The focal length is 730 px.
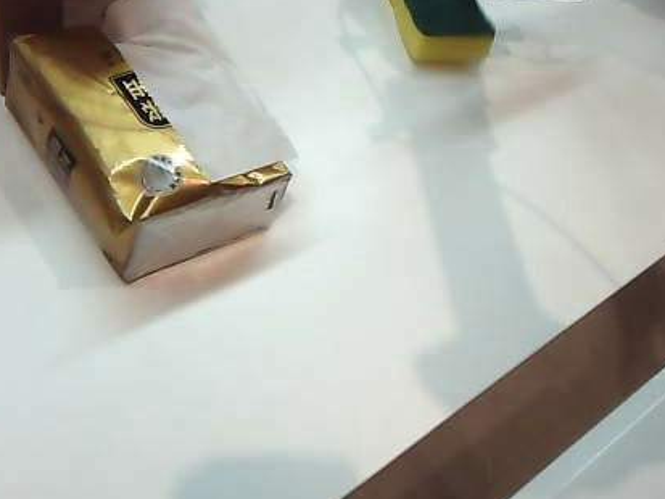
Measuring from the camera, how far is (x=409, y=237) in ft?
1.674

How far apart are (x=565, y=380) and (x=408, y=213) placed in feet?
3.566

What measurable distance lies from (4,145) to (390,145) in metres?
0.255

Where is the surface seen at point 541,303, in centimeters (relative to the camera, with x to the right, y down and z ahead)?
(15.1, 3.9, 51.6)

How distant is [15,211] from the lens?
0.428m

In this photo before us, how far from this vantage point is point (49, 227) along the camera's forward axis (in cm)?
42.9

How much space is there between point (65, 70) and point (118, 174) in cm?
7.0

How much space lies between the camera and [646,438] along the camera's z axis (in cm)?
48.2

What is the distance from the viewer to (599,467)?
0.457 metres

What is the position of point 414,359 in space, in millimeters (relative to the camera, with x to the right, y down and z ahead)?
(52, 70, 456)

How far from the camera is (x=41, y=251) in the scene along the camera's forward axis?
1.377 ft

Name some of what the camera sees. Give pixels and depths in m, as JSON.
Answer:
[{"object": "sponge", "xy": [435, 8], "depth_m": 0.618}]

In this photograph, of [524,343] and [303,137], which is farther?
[303,137]

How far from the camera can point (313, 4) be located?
2.003ft

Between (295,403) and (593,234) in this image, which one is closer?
(295,403)

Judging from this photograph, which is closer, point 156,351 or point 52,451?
point 52,451

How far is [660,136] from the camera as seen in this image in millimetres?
679

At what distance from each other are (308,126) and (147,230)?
7.14 inches
